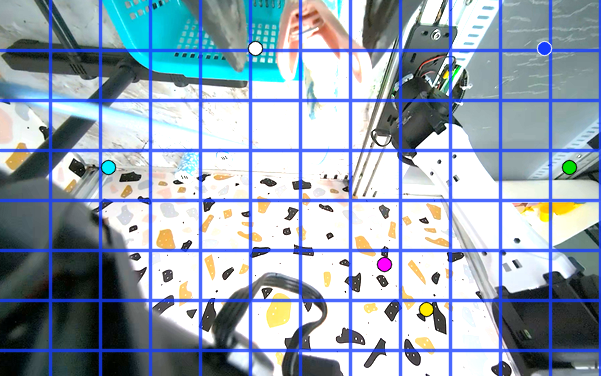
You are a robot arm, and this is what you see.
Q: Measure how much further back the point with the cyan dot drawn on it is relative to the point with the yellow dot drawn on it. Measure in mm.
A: 123
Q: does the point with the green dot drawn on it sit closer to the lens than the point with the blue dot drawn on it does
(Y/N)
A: N.
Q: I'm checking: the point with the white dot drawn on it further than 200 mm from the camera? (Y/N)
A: Y.
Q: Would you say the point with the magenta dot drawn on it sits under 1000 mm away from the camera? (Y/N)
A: Y.
